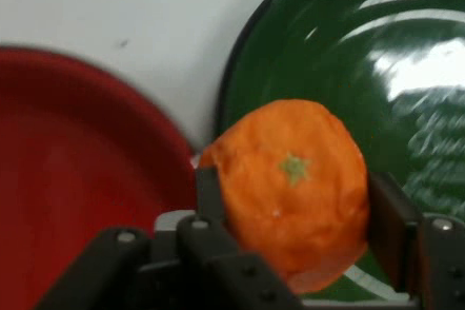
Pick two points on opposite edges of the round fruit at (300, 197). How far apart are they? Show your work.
True size ≈ 5.1 cm
Endpoints: (255, 110), (340, 275)
Apparent size = sqrt((340 - 255)^2 + (275 - 110)^2) = 186 px
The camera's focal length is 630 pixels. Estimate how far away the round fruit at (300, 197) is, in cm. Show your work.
Distance = focal length * true size / apparent size = 630 * 5.1 / 186 = 17.3 cm
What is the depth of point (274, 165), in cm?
17.2
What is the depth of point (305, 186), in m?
0.168
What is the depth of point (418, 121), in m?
0.320
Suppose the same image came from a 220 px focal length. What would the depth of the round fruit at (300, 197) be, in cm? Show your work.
Distance = focal length * true size / apparent size = 220 * 5.1 / 186 = 6.0 cm
